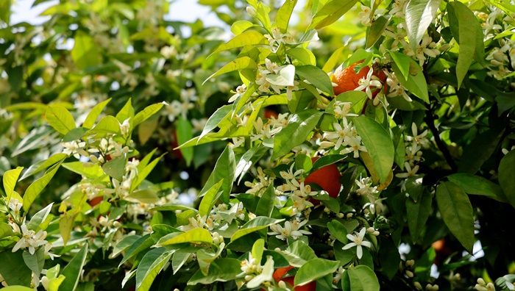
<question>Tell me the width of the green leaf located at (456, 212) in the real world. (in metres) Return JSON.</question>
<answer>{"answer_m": 0.037}</answer>
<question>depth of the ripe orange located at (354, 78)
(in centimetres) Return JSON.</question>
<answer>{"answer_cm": 113.0}</answer>
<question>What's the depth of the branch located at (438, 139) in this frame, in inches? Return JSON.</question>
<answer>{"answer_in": 47.9}</answer>
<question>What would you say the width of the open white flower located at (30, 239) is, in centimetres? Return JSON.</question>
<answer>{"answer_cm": 3.5}</answer>
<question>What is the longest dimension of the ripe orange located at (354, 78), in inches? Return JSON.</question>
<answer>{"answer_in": 2.6}</answer>
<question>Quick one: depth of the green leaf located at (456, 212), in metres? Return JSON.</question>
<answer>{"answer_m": 1.102}</answer>
